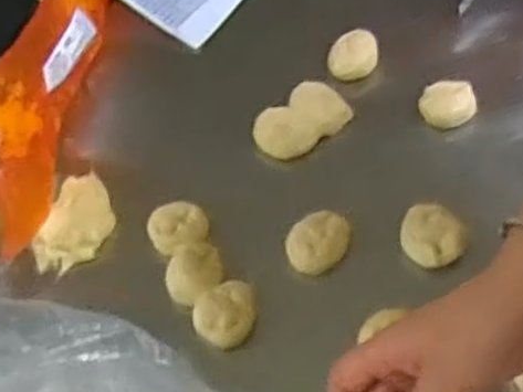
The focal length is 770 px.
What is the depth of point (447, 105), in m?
0.742
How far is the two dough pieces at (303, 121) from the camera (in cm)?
75.0
